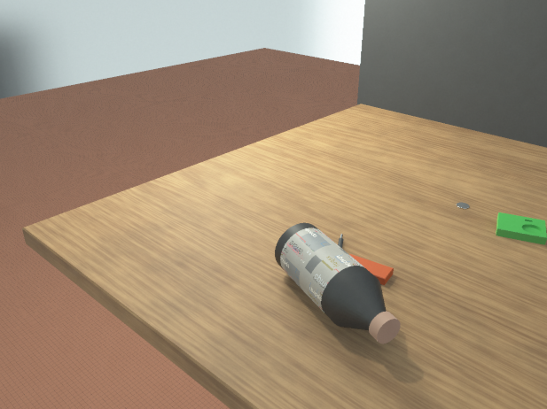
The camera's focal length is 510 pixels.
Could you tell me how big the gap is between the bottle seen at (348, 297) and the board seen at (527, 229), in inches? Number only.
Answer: 10.5
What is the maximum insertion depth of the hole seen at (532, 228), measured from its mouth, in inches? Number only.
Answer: 0.2
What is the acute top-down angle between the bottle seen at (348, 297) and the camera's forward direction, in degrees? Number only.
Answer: 28
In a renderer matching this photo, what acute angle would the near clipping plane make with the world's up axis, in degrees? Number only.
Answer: 28
